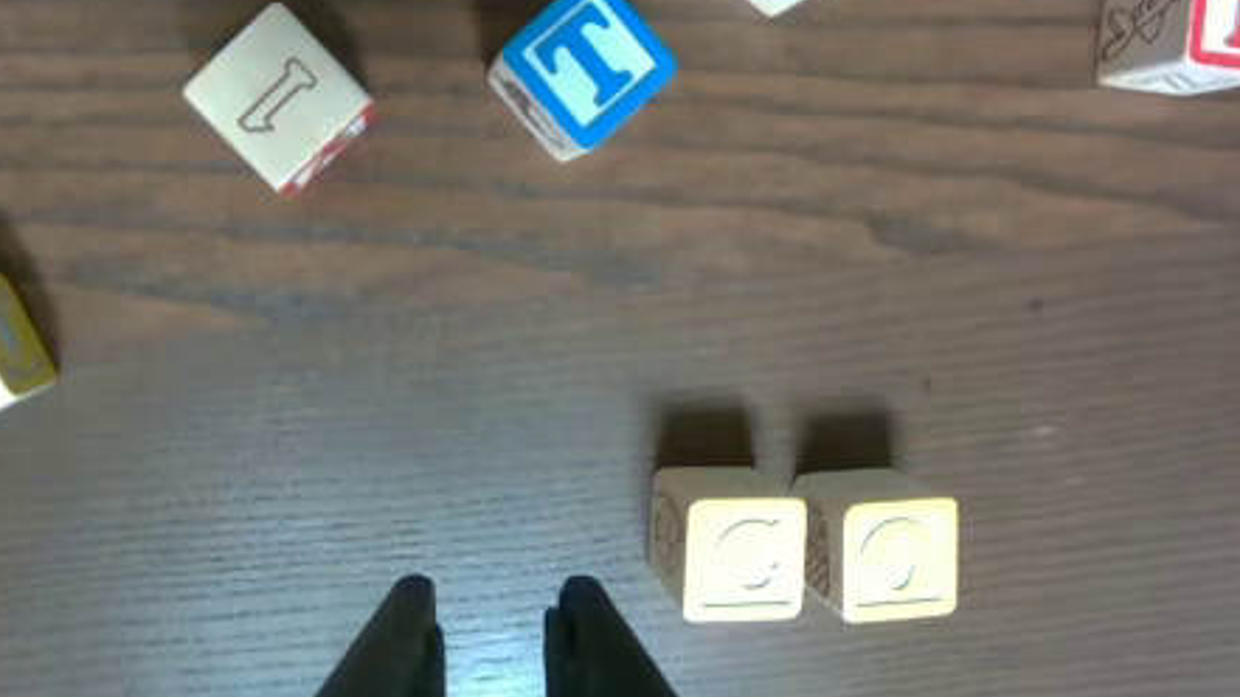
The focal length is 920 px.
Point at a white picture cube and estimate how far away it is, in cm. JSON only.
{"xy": [276, 96], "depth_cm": 20.0}
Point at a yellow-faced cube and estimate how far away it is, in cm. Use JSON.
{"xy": [884, 521], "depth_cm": 22.2}
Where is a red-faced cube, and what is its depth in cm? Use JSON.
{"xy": [1202, 21], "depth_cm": 22.2}
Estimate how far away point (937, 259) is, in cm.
25.1
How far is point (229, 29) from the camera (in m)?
0.227
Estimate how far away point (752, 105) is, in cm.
24.2
